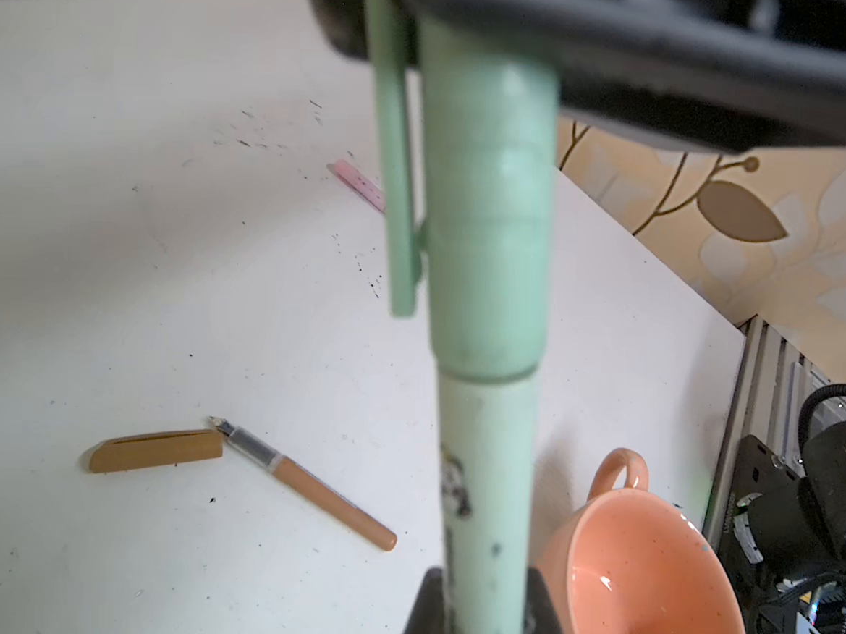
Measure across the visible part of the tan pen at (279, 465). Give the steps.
Actual size ~ 12.6 cm
Opposite edges: (210, 417), (394, 546)
Apparent size = sqrt((394 - 210)**2 + (546 - 417)**2) = 225 px
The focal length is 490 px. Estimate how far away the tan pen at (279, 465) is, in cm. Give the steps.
Depth = focal length * actual size / apparent size = 490 * 12.6 / 225 = 27.4 cm
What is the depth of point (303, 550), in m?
0.266
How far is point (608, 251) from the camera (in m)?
0.566
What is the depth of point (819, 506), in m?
0.355
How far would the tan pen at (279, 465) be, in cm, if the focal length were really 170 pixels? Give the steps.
Depth = focal length * actual size / apparent size = 170 * 12.6 / 225 = 9.5 cm
